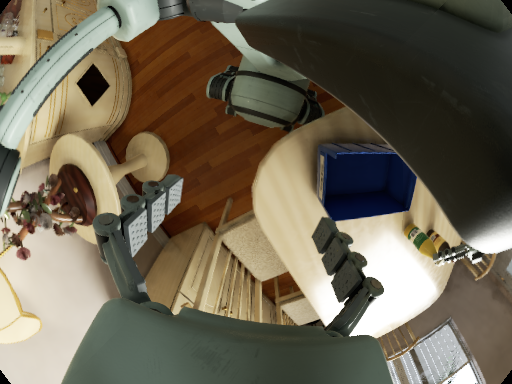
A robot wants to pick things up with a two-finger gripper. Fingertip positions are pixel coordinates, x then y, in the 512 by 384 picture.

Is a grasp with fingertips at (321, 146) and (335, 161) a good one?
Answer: Yes

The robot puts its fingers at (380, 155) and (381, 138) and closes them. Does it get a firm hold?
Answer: No

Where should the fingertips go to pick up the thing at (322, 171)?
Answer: [[313, 159], [329, 162]]

